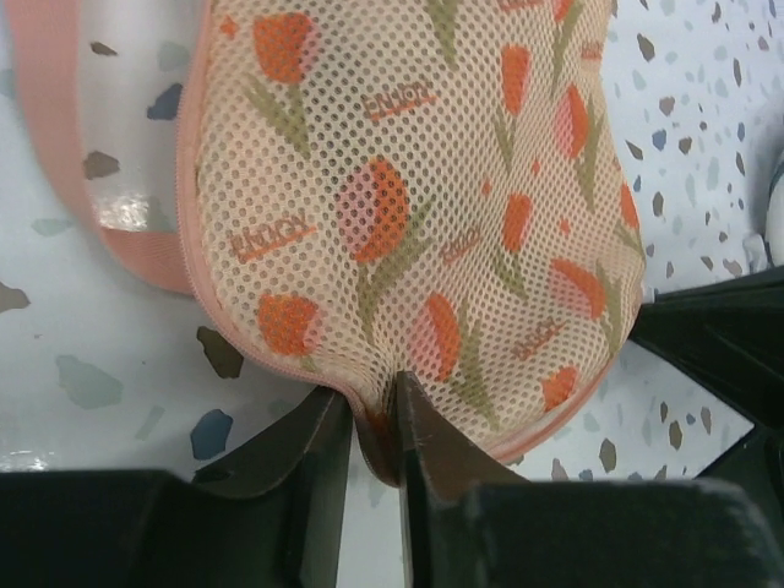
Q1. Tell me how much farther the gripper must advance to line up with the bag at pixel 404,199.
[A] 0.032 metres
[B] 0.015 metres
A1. A

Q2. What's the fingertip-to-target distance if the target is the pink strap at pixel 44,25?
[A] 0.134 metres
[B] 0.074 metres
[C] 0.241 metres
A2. A

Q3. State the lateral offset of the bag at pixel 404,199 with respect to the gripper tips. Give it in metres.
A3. 0.010 metres to the right

